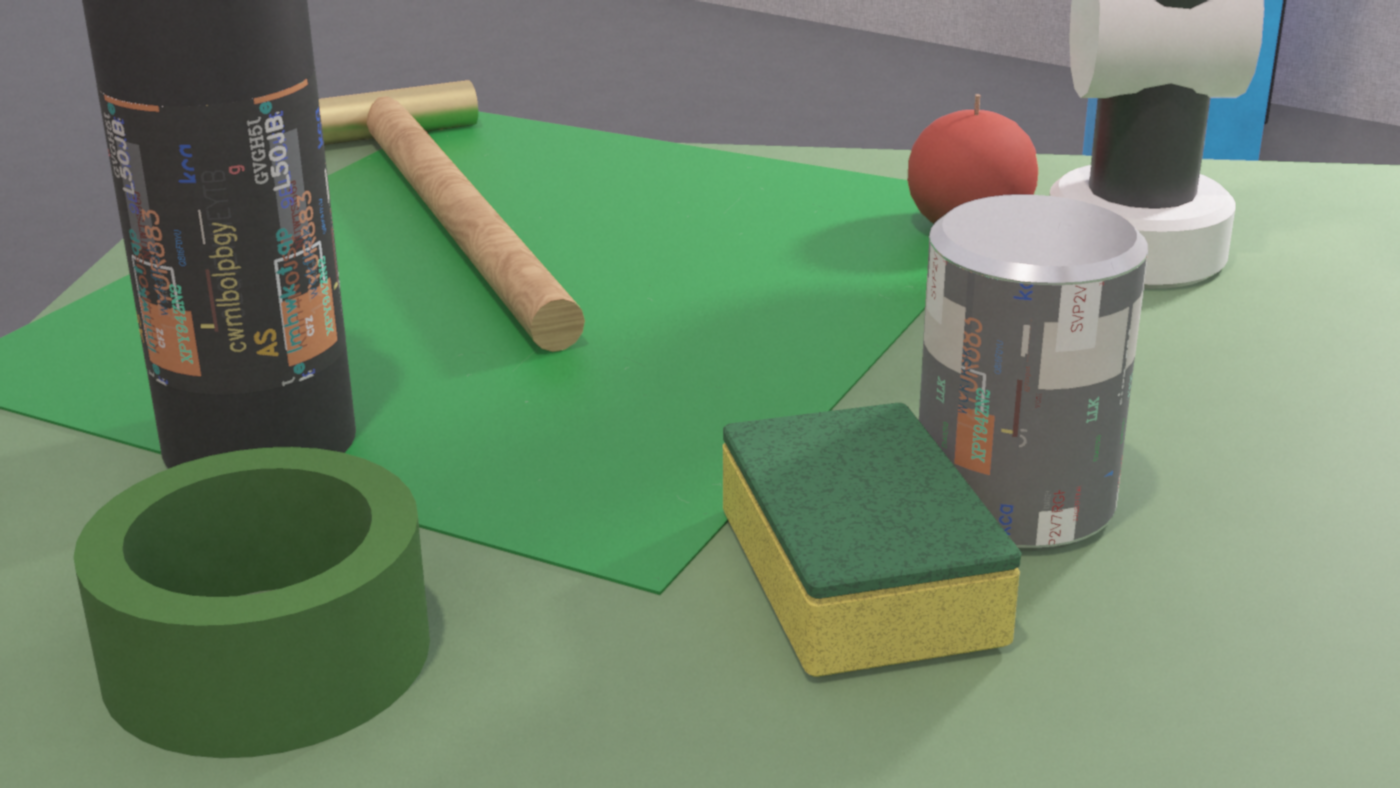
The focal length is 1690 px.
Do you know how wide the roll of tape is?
Approx. 100 millimeters.
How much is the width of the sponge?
Approx. 86 millimeters.
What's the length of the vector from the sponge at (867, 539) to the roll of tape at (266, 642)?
Approx. 188 millimeters.
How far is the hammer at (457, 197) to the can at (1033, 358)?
Approx. 378 millimeters.
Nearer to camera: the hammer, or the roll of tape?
The roll of tape.
